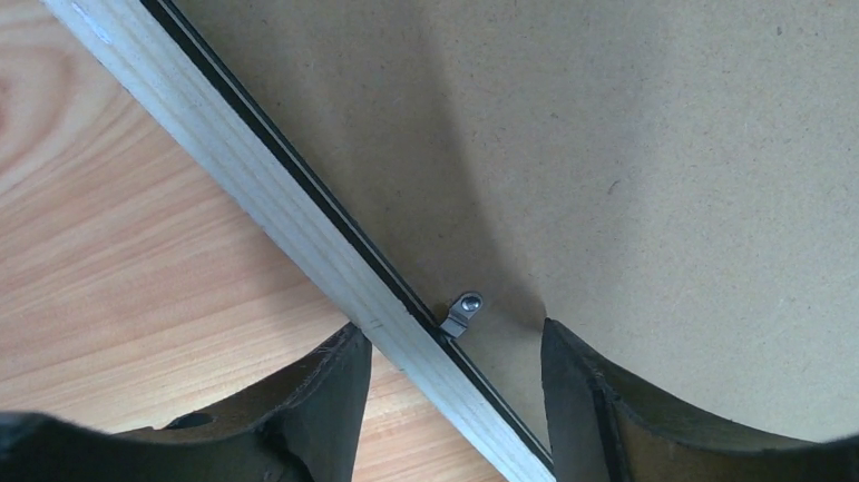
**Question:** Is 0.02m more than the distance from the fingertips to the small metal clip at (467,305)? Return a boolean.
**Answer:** true

